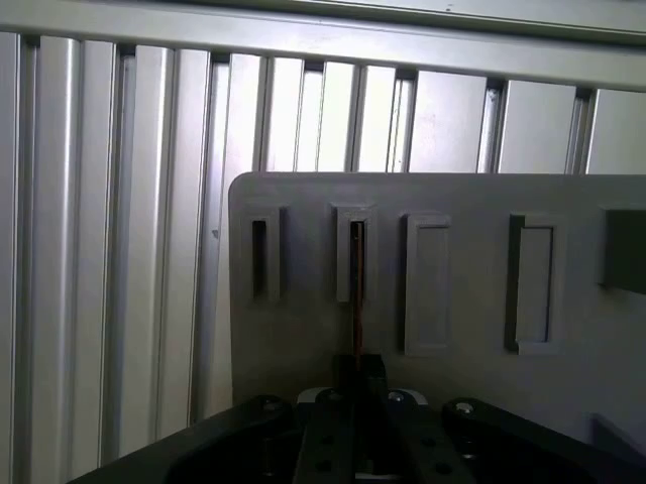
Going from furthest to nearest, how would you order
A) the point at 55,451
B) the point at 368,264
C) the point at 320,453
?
the point at 55,451, the point at 368,264, the point at 320,453

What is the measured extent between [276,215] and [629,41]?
169 mm

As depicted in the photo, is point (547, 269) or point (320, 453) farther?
point (547, 269)

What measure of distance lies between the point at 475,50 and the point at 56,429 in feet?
0.823

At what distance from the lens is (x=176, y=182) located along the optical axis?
0.172 metres

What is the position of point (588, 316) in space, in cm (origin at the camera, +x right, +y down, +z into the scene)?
(11.5, 3.0, 17.2)

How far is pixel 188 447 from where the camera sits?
8.5 centimetres

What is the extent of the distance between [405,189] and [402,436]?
0.334ft

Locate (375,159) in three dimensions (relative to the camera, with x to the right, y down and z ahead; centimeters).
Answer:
(2.2, -3.7, 17.1)

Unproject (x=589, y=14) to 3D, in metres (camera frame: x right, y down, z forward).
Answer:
(0.113, -0.098, 0.167)

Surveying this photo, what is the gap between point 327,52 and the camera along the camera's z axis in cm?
16.7

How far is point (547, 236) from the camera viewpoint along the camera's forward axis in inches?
6.42

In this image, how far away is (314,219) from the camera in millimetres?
164

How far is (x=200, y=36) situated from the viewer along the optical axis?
6.52 inches

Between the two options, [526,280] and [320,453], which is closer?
[320,453]

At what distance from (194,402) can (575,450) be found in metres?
0.151

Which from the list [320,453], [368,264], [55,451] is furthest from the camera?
[55,451]

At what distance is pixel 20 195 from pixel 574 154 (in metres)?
0.242

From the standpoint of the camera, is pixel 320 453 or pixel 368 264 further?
pixel 368 264

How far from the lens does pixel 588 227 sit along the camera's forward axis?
16.8 cm

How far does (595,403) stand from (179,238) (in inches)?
7.80

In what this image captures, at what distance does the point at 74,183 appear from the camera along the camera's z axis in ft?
0.561

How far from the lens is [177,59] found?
0.167 m
